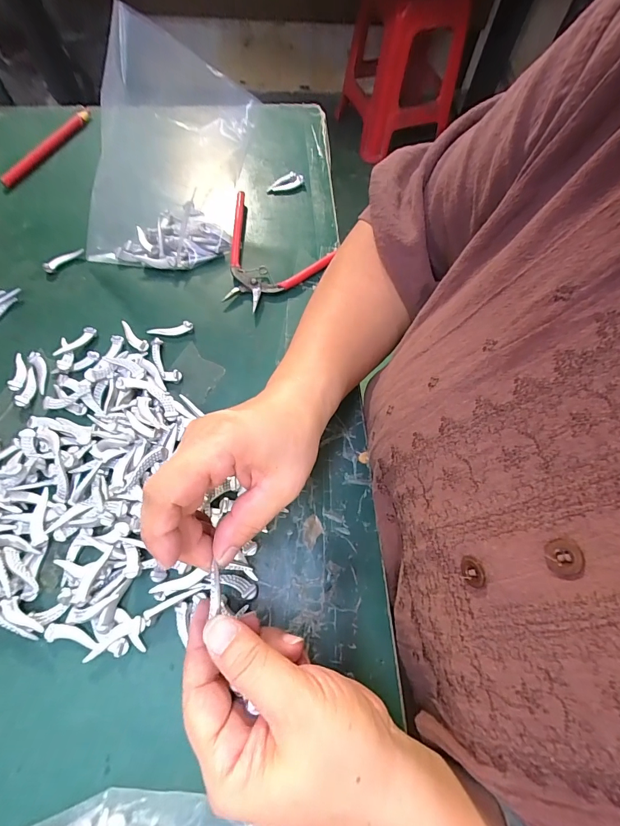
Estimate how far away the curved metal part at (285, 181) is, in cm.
40.5
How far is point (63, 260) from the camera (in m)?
0.351
